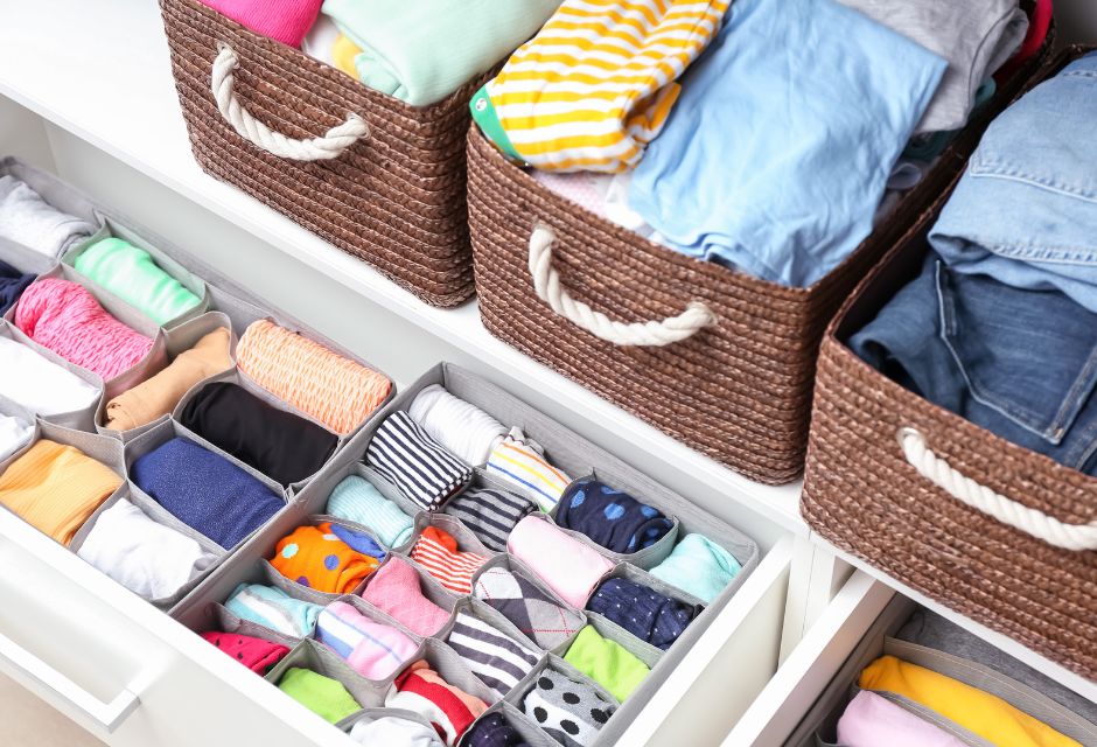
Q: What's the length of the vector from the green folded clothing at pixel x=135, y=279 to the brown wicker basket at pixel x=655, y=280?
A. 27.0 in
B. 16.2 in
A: A.
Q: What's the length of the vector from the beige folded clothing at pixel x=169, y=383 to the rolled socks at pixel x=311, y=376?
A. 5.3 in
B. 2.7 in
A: A.
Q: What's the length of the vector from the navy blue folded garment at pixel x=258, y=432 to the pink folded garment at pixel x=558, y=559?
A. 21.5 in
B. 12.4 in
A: B.
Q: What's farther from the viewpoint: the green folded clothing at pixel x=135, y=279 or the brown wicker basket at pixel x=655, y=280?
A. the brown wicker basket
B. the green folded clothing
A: B.
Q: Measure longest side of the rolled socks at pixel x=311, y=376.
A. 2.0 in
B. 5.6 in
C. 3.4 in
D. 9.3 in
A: B.
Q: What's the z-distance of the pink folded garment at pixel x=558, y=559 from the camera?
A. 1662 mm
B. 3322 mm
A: A.
